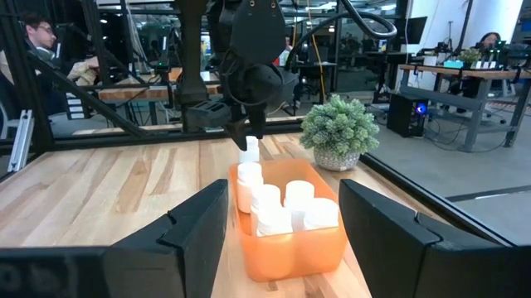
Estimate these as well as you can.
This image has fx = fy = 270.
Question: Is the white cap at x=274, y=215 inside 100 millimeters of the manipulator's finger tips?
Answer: nope

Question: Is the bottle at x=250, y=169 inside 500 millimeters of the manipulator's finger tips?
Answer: yep

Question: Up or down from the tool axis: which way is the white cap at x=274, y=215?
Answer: down

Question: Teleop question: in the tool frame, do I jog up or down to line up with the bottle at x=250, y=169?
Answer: down

